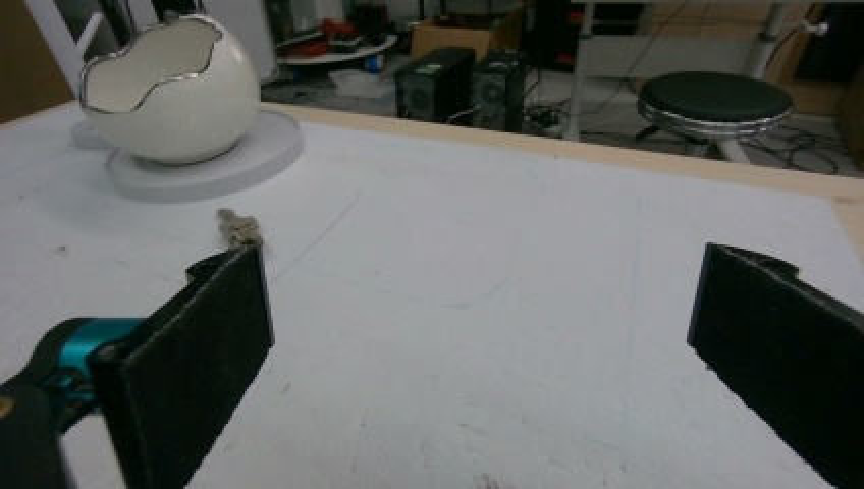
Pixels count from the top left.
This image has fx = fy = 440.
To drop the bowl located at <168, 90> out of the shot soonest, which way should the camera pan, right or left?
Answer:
right
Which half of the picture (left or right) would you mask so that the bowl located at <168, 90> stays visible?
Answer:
right
